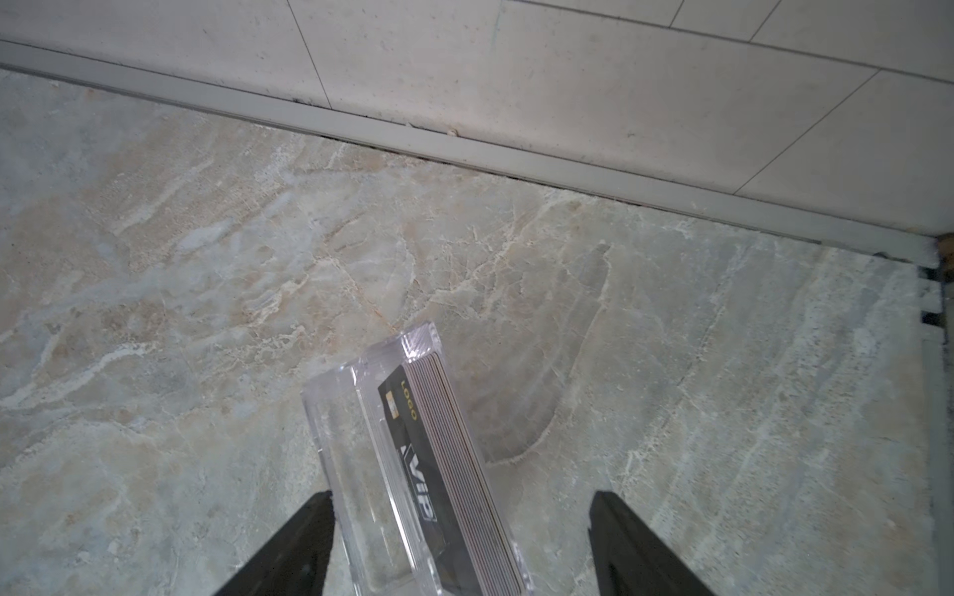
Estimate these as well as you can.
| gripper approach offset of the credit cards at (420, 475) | 3.6 cm |
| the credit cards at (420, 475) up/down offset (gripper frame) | down by 2.7 cm |
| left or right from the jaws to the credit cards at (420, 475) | left |
